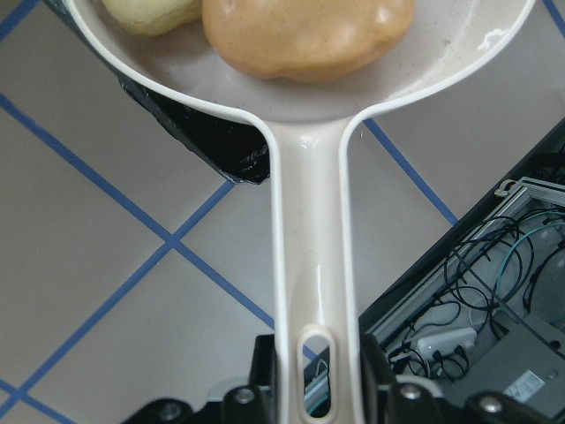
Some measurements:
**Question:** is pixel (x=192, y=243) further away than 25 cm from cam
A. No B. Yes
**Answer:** B

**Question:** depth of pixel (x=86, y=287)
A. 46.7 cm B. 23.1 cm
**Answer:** A

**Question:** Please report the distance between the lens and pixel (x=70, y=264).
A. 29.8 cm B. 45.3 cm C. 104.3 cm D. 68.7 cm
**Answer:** B

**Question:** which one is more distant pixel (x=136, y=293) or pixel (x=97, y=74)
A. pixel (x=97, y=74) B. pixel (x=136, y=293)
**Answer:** B

